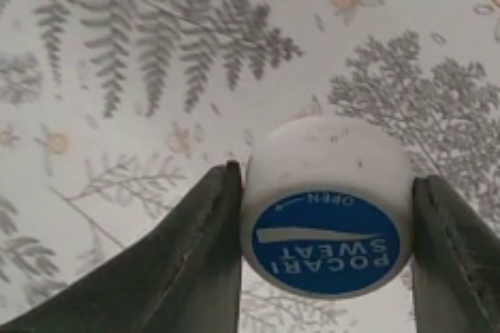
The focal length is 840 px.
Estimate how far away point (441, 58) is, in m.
0.312
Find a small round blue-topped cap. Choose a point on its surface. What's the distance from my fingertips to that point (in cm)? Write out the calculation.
Where the fingertips would meet: pixel (329, 190), depth ≈ 14.9 cm
Small round blue-topped cap: pixel (327, 180), depth ≈ 13.1 cm
Ahead = object depth − fingertip depth = 13.1 − 14.9 = -1.8 cm
Right of the fingertips ≈ 0.0 cm
Down from the fingertips ≈ -0.4 cm
Distance = √(ahead² + right² + down²) = √((-1.8)² + 0.0² + (-0.4)²) = 1.8 cm
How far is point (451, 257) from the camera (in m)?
0.103
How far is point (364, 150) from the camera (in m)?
0.136
